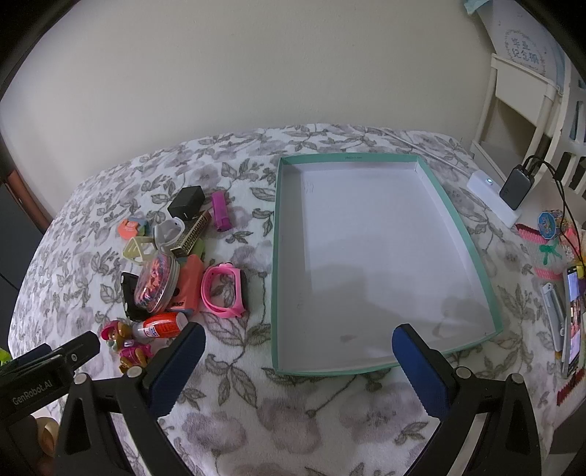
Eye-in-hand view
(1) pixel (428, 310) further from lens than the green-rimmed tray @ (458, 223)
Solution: no
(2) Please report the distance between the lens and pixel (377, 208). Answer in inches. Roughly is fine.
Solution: 11
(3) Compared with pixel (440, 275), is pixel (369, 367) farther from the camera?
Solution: no
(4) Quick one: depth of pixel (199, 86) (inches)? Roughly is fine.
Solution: 15
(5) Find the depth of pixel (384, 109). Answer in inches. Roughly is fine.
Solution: 16
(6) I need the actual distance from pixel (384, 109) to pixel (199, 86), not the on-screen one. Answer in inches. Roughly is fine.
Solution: 17
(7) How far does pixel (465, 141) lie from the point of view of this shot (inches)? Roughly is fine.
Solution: 16
